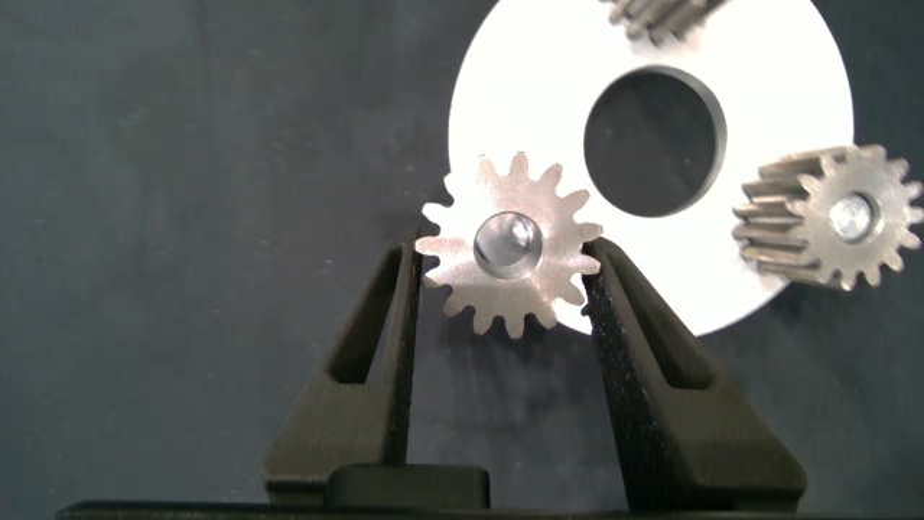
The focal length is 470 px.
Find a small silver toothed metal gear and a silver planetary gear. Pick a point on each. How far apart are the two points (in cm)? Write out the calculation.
Small silver toothed metal gear: at (829, 215), depth ≈ 13.4 cm
Silver planetary gear: at (514, 275), depth ≈ 10.8 cm
Offset across the image ≈ 9.6 cm
Depth offset = 13.4 - 10.8 = 2.6 cm
Straight-line distance = √(offset across the image² + depth offset²) = √(9.6² + 2.6²) = 9.9 cm
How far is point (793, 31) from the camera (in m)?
0.154
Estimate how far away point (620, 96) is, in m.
0.161
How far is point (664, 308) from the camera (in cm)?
9.3
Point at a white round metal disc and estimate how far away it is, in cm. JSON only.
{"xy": [758, 62], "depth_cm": 15.5}
